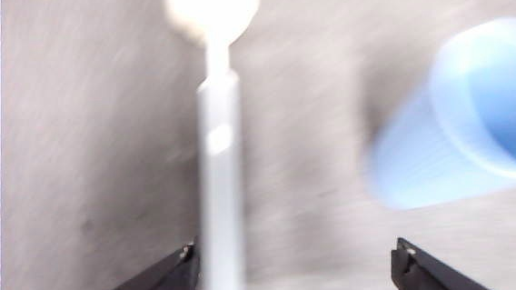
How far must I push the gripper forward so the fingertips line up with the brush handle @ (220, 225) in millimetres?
94
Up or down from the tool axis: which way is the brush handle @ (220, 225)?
down
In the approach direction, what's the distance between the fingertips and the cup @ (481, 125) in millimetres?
143
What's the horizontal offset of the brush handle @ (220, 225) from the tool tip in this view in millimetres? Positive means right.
-44
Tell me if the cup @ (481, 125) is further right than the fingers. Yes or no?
yes
